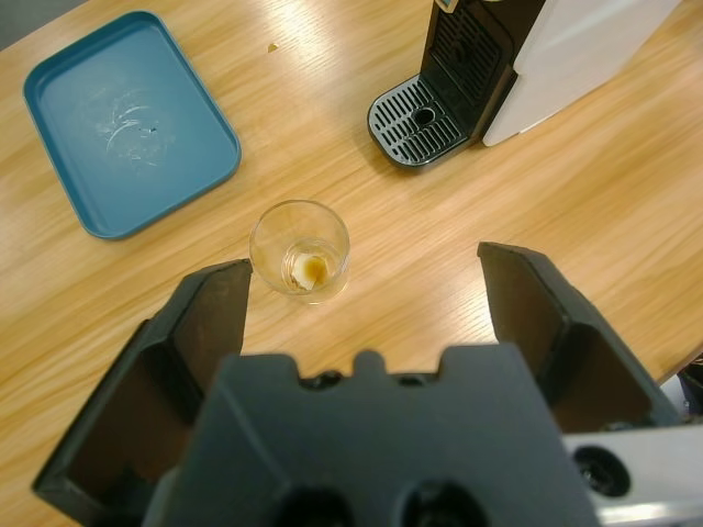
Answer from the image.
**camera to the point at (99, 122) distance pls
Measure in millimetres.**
337 mm

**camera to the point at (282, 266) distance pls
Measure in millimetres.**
308 mm

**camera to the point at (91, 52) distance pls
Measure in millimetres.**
352 mm

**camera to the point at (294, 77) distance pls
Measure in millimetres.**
346 mm

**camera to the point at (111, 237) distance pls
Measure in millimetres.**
307 mm

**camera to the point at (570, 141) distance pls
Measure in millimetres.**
333 mm

